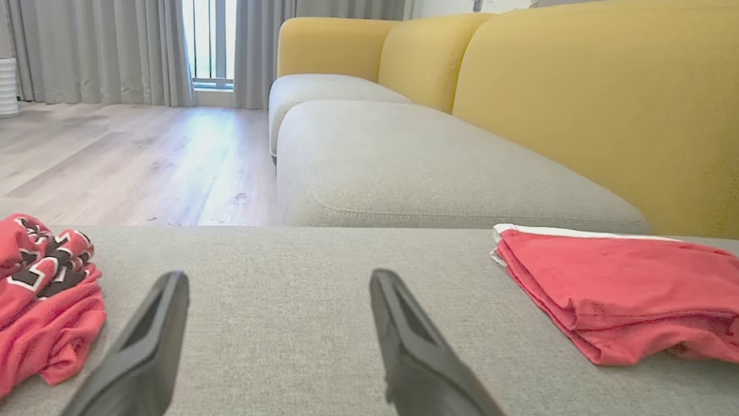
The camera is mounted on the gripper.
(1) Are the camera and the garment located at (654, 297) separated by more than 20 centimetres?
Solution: Yes.
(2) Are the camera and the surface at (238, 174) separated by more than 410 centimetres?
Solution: No.
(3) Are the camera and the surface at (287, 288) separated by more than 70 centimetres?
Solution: No.
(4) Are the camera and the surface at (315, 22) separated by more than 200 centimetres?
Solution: Yes.
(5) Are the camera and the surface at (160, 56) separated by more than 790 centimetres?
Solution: No.
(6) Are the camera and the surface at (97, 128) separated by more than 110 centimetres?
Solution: Yes.
